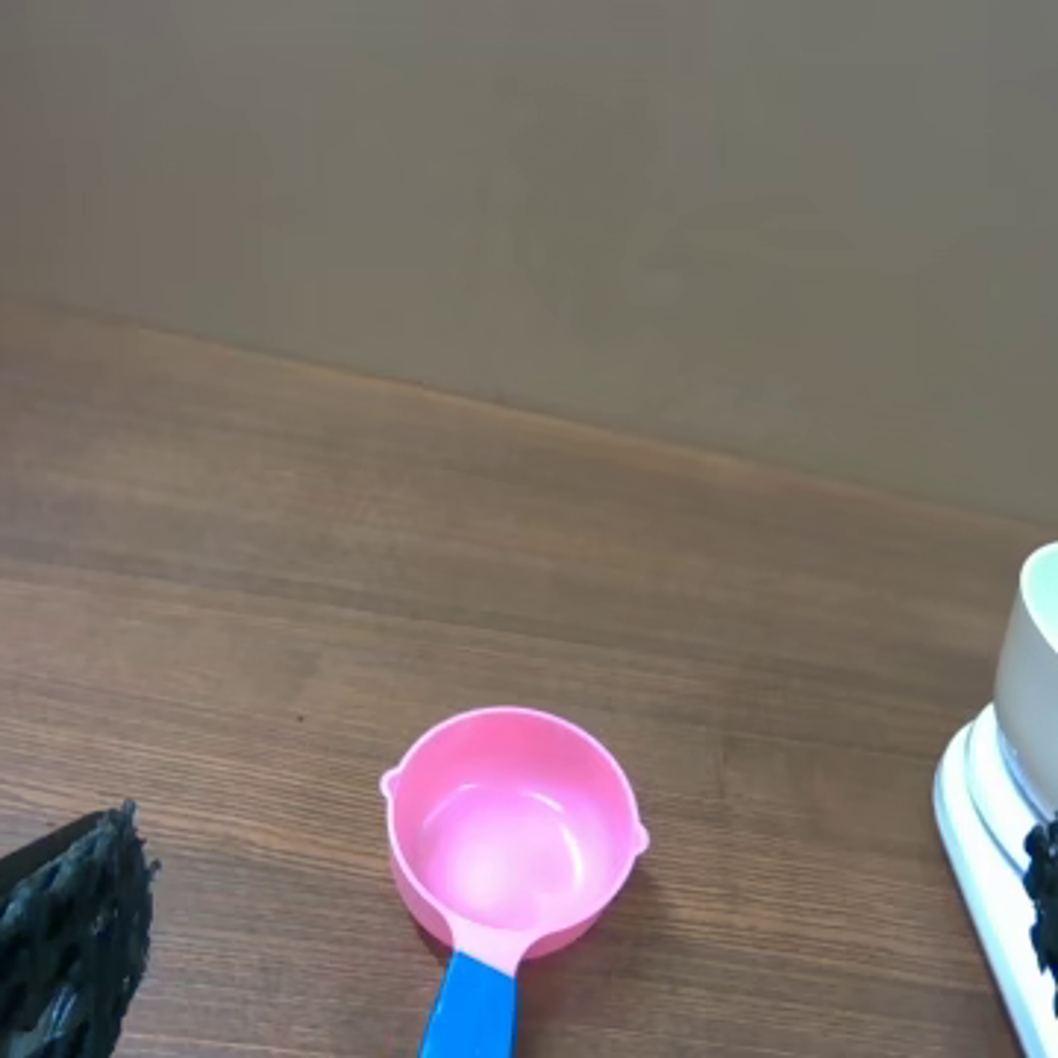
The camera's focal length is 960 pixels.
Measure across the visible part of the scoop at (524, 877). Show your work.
Actual size ≈ 6.7 cm
Edge pixels: (401, 895), (634, 862)
Apparent size = √((634 - 401)² + (895 - 862)²) = 235 px
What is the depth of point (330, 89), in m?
0.535
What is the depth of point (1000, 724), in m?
0.334
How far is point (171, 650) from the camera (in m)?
0.351
